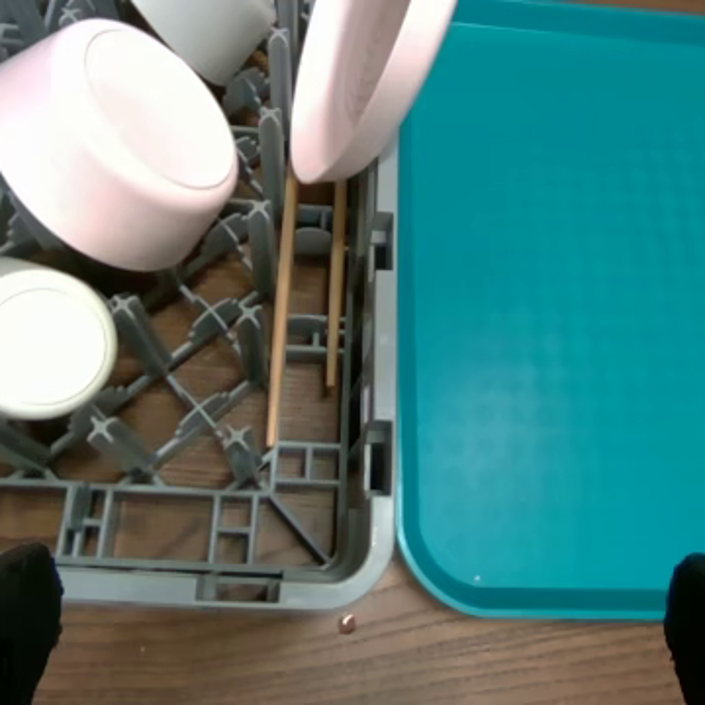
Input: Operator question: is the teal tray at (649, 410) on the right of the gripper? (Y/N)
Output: Y
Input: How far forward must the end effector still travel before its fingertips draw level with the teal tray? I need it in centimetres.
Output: 24.7cm
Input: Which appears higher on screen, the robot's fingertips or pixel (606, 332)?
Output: pixel (606, 332)
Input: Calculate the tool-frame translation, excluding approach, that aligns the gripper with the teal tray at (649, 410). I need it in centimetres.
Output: 16.5cm to the right, then 11.9cm down
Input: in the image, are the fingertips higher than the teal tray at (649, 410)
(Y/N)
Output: N
